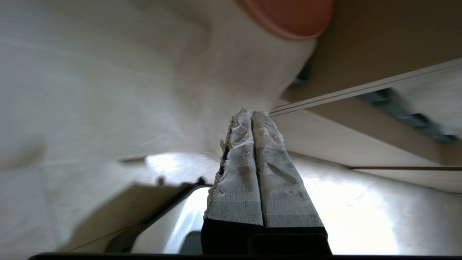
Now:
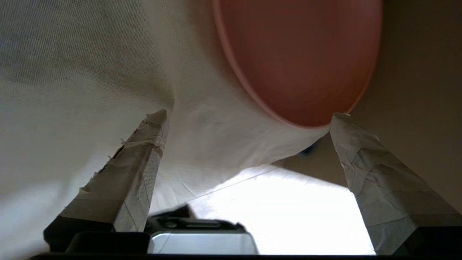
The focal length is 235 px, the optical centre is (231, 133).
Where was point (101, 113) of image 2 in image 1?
[173, 31]
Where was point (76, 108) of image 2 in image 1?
[161, 26]
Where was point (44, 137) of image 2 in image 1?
[145, 44]
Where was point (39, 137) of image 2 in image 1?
[143, 44]
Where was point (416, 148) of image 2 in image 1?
[374, 47]
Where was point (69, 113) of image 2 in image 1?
[158, 29]
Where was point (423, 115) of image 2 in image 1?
[373, 26]
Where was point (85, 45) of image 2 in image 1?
out of view
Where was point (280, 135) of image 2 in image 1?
[279, 52]
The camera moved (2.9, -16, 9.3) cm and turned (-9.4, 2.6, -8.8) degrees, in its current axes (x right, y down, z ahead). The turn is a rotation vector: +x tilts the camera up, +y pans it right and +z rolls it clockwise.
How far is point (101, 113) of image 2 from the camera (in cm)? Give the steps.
Same point in image 1: (173, 31)
Lens distortion: small
With the camera's turn undone = (173, 31) rotated by (9.4, -2.6, 8.8) degrees = (177, -30)
Disparity in y = -30 - 113 = -143 px
Pixels from centre = -30 - 133 = -163 px
Depth = (focal length * move down - pixels from centre * move ahead) / disparity = (235 * (-16) - (-163) * 9.3) / (-143) = (-3760 - (-1515.9)) / (-143) = -2244.1 / (-143) = 15.7 cm
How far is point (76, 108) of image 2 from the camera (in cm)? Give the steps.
Same point in image 1: (161, 26)
Lens distortion: small
With the camera's turn undone = (161, 26) rotated by (9.4, -2.6, 8.8) degrees = (164, -39)
Disparity in y = -39 - 108 = -147 px
Pixels from centre = -39 - 133 = -172 px
Depth = (focal length * move down - pixels from centre * move ahead) / disparity = (235 * (-16) - (-172) * 9.3) / (-147) = (-3760 - (-1599.6)) / (-147) = -2160.4 / (-147) = 14.7 cm
